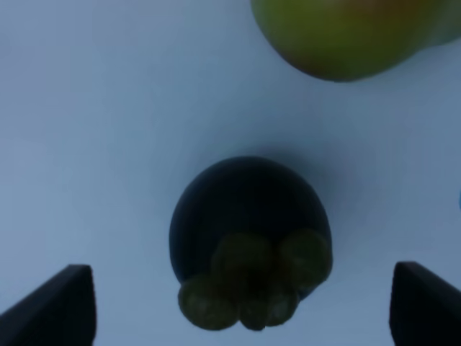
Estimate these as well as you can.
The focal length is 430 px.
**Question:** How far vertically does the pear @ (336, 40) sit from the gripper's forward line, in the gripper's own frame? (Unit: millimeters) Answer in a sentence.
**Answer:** In the gripper frame, the vertical correction needed to align with the pear @ (336, 40) is 62 mm up.

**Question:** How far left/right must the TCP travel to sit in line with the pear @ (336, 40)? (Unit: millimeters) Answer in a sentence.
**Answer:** The lateral shift required before the jaws line up with the pear @ (336, 40) is 28 mm to the right.

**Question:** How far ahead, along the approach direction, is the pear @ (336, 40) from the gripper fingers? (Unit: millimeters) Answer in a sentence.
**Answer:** Projected onto the approach axis, the distance from the fingertips to the pear @ (336, 40) comes to 40 mm.

